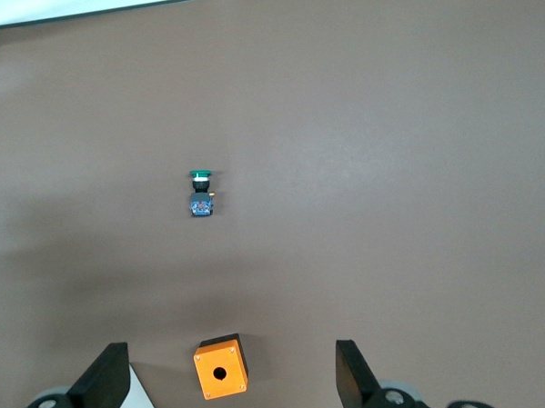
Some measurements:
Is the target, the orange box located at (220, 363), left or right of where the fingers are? Left.
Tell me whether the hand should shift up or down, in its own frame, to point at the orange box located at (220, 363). Down.
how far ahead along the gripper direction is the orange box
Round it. 39 cm.
